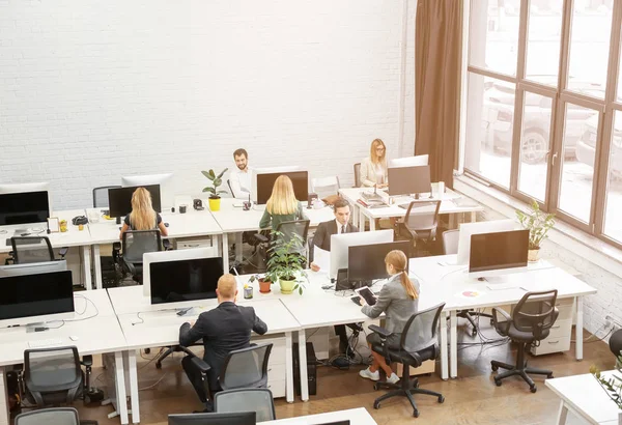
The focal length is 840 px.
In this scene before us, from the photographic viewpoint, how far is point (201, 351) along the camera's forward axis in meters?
7.55

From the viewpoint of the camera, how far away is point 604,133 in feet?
26.5

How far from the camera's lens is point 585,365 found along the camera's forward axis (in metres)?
7.59

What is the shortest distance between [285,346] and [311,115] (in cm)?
496

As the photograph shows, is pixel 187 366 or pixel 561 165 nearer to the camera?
pixel 187 366

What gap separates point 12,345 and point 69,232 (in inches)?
111

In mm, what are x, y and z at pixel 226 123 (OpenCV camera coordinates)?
(-1099, -1153, 10859)

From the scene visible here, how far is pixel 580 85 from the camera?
8562 millimetres

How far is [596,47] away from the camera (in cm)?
832

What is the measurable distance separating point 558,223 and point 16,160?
6466 millimetres

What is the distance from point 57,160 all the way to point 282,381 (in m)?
5.01

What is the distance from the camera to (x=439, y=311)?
21.9 ft

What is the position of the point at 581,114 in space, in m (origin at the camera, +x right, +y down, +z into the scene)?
(2.78, -1.01, 8.59)

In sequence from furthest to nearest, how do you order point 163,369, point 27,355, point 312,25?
point 312,25 > point 163,369 > point 27,355

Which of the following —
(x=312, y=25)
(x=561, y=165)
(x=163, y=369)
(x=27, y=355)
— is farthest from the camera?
(x=312, y=25)

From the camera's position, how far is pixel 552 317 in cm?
707

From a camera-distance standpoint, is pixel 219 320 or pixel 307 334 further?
pixel 307 334

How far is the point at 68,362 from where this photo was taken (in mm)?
6012

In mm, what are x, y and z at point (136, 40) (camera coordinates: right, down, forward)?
(-2159, -2120, 10320)

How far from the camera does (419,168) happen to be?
992 cm

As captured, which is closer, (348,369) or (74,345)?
(74,345)

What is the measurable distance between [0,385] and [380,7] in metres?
7.12

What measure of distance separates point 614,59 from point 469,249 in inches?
91.0
